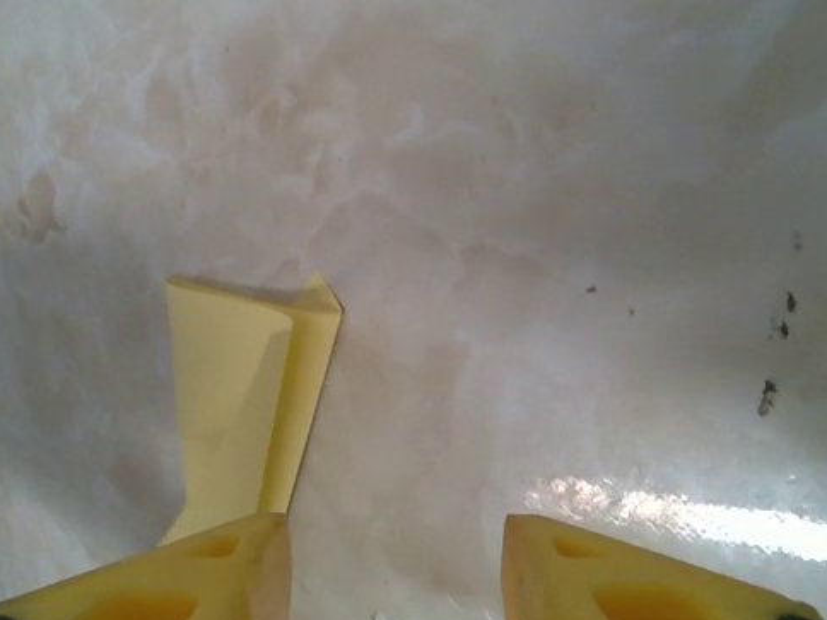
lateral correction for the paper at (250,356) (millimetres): 42 left
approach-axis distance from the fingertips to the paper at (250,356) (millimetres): 100
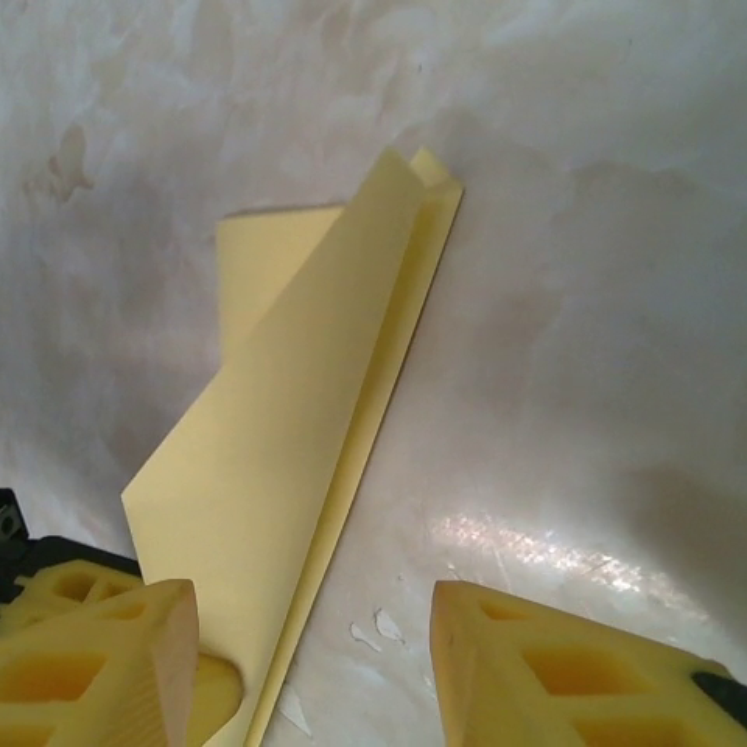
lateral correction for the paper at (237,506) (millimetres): 17 left
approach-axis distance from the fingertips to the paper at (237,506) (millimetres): 42
